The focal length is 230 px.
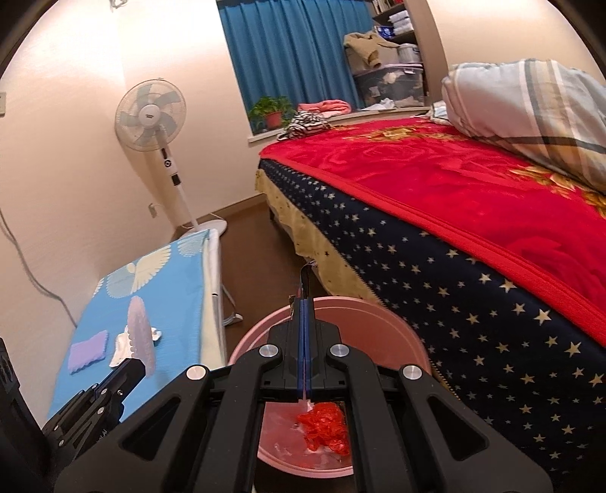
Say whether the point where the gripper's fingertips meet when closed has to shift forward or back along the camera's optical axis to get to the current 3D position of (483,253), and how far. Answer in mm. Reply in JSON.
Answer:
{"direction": "forward", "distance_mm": 19}

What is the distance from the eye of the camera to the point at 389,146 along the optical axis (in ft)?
1.509

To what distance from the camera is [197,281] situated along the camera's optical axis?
0.427 metres

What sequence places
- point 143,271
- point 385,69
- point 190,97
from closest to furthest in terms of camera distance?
point 143,271, point 190,97, point 385,69

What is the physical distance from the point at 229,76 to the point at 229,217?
1.063 metres

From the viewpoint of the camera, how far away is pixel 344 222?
0.348 metres

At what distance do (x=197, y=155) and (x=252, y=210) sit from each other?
1.902ft

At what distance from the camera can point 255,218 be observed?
1570 millimetres

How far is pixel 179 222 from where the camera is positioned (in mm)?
1561

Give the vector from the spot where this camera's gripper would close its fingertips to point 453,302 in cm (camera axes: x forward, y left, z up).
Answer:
(4.7, -13.7, -1.3)

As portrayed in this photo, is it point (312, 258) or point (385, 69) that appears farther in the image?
point (385, 69)

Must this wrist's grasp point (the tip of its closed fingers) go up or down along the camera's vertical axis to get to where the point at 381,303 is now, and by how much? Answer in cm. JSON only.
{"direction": "down", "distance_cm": 4.1}

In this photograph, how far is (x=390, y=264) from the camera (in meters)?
0.264

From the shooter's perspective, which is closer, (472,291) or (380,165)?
(472,291)

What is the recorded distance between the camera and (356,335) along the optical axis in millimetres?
341

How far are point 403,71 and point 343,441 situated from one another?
252.4 cm

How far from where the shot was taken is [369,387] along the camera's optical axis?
0.198ft

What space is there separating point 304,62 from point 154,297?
7.974ft

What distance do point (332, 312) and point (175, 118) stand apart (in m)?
1.349

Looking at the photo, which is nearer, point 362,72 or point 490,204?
point 490,204

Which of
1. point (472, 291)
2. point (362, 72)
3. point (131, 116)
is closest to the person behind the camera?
point (472, 291)

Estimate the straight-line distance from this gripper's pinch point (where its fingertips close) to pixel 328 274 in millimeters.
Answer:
365

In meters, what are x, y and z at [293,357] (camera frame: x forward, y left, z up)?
(0.080, 0.004, -0.040)

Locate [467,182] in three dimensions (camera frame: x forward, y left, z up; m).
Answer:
(0.232, -0.207, 0.084)

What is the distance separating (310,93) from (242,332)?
2222 millimetres

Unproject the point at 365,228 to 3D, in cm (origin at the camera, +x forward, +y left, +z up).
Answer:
(29.4, -8.1, 2.6)

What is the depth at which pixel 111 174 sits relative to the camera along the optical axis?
0.811 metres
